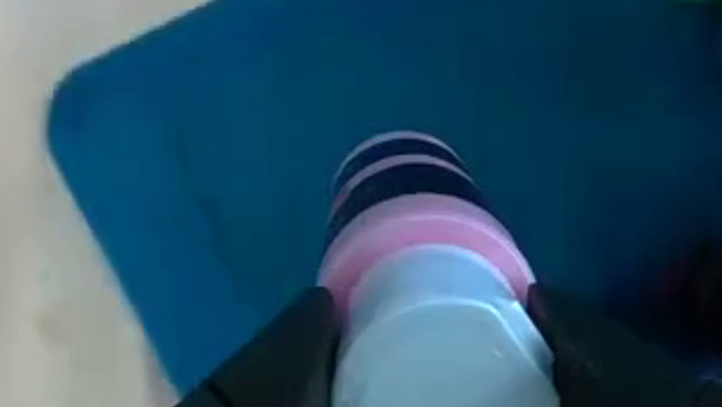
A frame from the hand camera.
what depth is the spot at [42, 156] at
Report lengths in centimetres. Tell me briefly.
About 27.3 cm from the camera.

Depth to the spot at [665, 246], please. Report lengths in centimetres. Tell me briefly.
The camera is 26.6 cm from the spot at [665, 246].

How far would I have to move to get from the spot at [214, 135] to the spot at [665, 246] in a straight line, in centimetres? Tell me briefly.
My estimate is 16.6 cm.

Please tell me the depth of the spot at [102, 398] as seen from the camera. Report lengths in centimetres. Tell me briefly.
Close to 28.1 cm.

